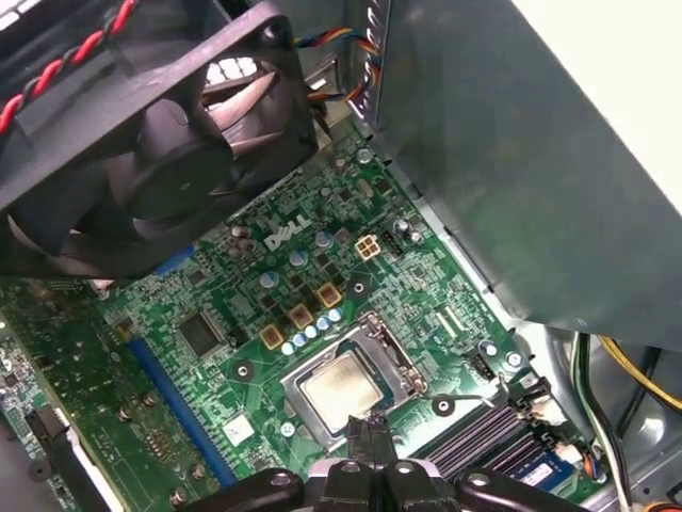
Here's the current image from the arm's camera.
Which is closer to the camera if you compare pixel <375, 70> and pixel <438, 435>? Pixel <375, 70>
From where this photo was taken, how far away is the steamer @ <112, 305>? I can't tell, because I don't see any steamer.
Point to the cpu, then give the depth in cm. <341, 387>, 21.5 cm
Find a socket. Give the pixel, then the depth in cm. <396, 357>, 21.8 cm
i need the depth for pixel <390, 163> 23.5 cm
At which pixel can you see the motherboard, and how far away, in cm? <426, 289>, 22.3 cm
